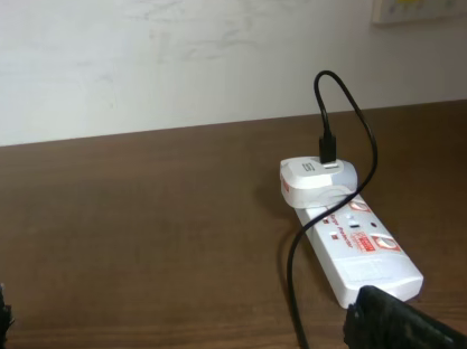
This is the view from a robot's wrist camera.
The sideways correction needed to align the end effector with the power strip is 0.144 meters to the right.
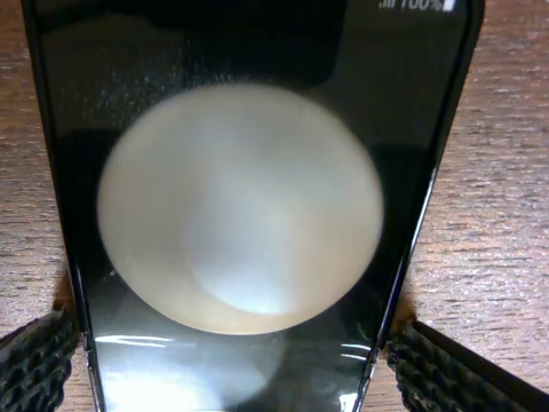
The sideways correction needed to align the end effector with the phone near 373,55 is 0.024 meters to the right.
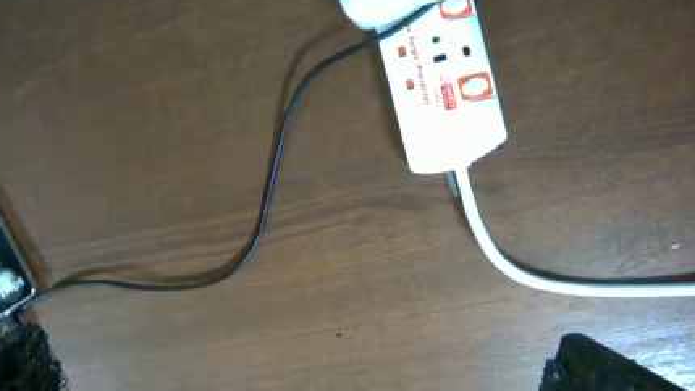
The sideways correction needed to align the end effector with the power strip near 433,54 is 0.081 meters to the right.
